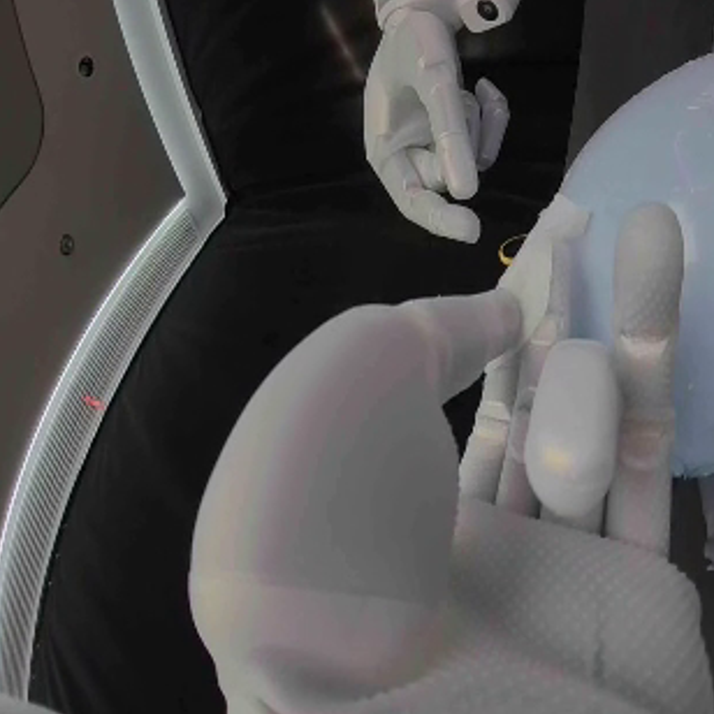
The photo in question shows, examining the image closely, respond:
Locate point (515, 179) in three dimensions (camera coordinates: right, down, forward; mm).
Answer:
(520, -492, 911)

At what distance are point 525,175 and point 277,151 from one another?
40.43 inches

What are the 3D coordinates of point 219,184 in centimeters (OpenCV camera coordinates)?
(-73.6, -69.4, 149.2)

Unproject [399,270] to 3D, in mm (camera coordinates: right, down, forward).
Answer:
(127, -213, 943)

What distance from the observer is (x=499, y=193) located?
0.94 m

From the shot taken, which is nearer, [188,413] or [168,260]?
[188,413]

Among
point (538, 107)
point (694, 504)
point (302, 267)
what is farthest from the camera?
point (302, 267)

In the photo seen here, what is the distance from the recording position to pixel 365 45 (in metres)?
0.86

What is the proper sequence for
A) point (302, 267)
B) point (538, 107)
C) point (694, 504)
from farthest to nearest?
point (302, 267) > point (538, 107) > point (694, 504)

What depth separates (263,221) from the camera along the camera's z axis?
137.7 centimetres

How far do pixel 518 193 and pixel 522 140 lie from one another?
0.485 ft

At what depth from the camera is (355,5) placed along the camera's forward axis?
781 mm

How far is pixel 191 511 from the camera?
0.79 metres

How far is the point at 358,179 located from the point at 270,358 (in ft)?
2.27

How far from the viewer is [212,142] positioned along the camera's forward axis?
137.8 centimetres

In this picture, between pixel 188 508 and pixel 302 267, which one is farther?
pixel 302 267

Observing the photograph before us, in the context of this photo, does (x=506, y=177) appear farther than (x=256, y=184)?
No

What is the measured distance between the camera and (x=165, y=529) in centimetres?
79.6

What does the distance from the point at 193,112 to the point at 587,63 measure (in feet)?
5.13

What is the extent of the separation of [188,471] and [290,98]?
3.623ft

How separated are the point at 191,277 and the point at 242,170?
0.47m

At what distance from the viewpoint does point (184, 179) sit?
1.32 metres

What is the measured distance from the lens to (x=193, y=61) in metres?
1.11
